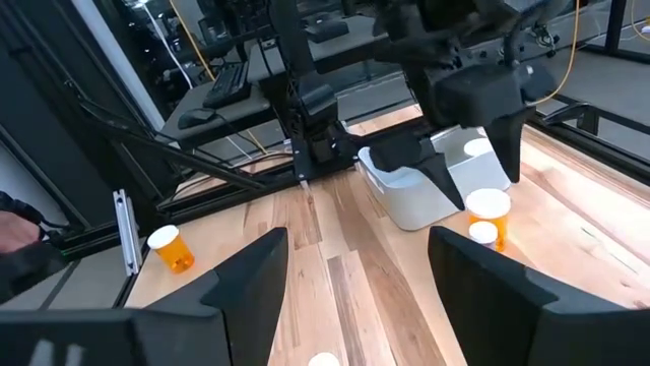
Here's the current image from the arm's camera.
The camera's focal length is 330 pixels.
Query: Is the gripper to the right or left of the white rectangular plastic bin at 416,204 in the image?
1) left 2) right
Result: 1) left
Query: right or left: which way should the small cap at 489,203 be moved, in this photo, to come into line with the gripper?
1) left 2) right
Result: 1) left
